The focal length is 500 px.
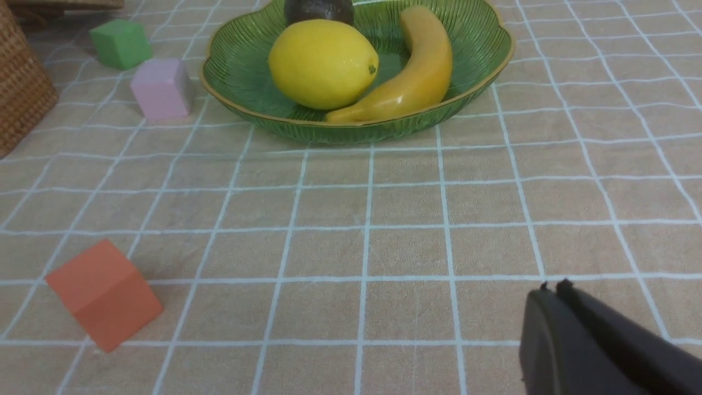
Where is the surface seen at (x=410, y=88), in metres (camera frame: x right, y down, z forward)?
(0.035, -0.085, 0.355)

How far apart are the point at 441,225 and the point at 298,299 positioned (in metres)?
0.097

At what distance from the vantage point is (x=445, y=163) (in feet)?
1.123

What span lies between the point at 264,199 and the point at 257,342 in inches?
4.27

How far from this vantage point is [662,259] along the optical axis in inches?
10.56

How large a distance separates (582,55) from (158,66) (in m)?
0.357

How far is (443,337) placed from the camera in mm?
244

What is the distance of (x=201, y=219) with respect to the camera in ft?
1.055

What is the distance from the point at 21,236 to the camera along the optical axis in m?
0.323

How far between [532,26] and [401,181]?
256 millimetres

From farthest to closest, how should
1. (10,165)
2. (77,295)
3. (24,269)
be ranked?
(10,165)
(24,269)
(77,295)

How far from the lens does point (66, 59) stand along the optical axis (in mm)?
513

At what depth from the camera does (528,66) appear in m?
0.428

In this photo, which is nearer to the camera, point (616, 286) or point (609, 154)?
point (616, 286)

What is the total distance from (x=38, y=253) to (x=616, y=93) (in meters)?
0.421

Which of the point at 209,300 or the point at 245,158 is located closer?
the point at 209,300

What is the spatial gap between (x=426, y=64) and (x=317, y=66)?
0.264 feet

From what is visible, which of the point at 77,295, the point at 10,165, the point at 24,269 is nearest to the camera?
the point at 77,295

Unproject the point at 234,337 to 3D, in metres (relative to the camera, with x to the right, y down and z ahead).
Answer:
(-0.065, 0.067, 0.254)

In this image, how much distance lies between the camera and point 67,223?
329 millimetres

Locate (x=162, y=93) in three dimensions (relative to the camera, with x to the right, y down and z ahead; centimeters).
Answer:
(-15.8, -9.0, 39.6)

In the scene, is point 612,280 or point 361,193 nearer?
point 612,280

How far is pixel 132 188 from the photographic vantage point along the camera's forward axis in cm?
35.0
